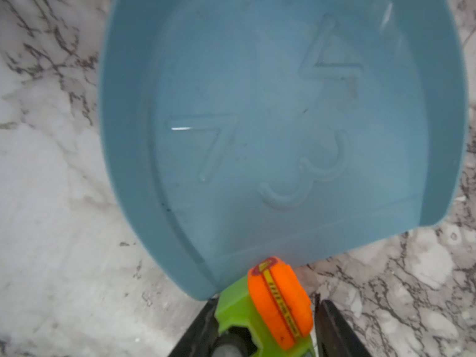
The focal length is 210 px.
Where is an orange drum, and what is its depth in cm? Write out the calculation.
Location: (280, 298)
Edges: (260, 314), (303, 288)
Span in pixels = sqrt((303 - 260)^2 + (314 - 288)^2) = 50 px
True span ≈ 1.8 cm
Depth = focal length * true span / span in pixels = 210 * 1.8 / 50 = 7.6 cm
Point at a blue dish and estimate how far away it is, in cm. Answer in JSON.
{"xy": [284, 114], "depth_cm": 9.4}
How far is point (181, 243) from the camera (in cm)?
9.4
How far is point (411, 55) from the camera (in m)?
0.095
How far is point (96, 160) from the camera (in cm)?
9.1
